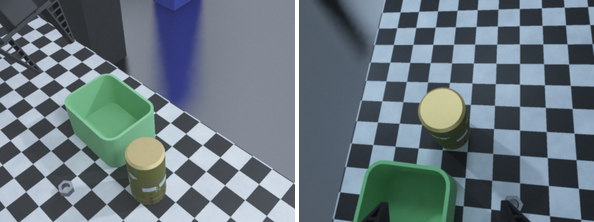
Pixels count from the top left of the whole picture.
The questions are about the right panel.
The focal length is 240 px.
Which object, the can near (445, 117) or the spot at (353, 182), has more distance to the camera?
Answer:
That's the spot at (353, 182).
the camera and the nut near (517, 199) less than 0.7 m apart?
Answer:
yes
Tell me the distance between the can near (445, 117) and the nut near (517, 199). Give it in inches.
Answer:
approx 7.0 in
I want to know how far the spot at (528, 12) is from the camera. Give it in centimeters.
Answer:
50.3 cm or so.
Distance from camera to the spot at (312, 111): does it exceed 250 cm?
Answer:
no
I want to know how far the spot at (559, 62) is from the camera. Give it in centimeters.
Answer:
Its depth is about 45.3 cm.
